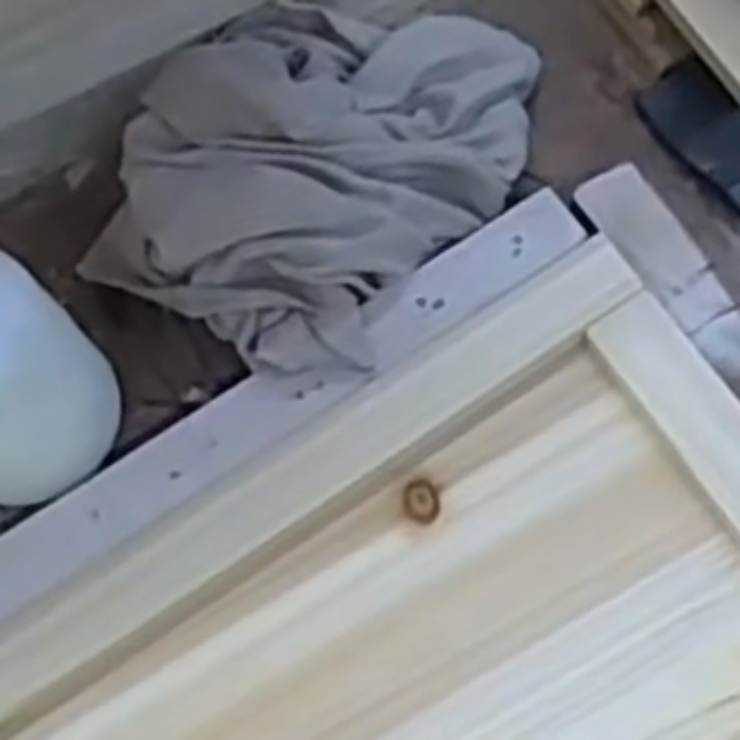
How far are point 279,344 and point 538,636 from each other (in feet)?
0.426

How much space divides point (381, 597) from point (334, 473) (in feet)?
0.144

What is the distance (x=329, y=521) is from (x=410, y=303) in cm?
8.1

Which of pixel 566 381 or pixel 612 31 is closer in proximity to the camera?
pixel 566 381

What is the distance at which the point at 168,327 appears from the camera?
0.485 metres

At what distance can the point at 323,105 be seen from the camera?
1.560 ft

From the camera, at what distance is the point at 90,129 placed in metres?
0.546

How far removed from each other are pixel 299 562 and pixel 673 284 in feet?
0.521

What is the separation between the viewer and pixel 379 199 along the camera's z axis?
1.503 ft

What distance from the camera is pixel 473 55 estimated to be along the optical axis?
501mm

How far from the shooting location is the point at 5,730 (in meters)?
0.420

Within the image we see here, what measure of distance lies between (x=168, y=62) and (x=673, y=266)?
0.661ft

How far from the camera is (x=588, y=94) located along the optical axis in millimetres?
519

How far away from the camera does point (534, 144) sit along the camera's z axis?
1.679 feet

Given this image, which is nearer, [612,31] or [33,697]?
[33,697]

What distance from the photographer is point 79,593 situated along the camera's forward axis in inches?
17.05

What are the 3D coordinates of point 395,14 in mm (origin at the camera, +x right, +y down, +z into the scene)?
(10, -142, 544)

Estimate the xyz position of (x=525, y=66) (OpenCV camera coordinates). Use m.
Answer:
(0.058, -0.113, 0.507)

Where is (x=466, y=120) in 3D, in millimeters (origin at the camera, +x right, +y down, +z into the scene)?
(35, -90, 493)

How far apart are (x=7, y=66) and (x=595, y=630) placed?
0.283m
